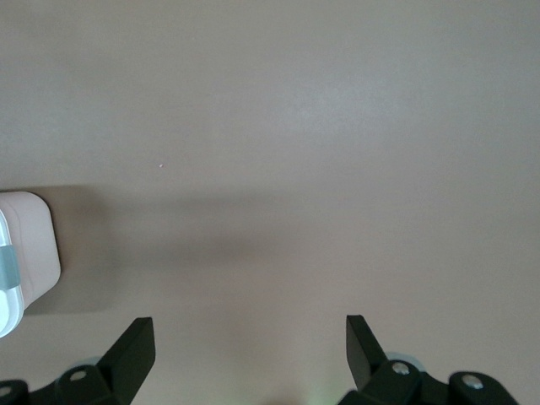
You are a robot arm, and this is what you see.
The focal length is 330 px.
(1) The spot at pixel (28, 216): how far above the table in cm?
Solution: 7.6 cm
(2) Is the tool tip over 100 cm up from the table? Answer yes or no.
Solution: no
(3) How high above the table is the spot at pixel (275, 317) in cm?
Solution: 0.0 cm
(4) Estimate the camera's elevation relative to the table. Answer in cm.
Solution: 58.7 cm
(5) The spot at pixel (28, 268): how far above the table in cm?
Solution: 10.4 cm
